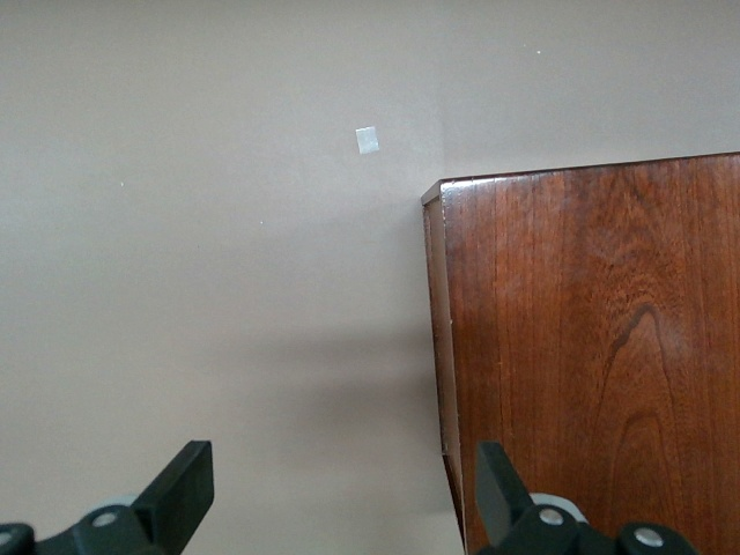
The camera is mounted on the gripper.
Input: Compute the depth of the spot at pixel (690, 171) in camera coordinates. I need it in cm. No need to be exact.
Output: 34 cm
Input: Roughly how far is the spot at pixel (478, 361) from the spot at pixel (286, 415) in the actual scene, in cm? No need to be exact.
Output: 33 cm
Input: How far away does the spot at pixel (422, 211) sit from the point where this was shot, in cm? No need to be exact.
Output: 56 cm
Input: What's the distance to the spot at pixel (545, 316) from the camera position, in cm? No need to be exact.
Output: 36 cm
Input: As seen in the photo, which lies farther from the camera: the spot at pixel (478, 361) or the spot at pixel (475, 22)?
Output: the spot at pixel (475, 22)
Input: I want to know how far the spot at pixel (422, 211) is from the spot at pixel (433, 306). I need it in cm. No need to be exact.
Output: 12 cm
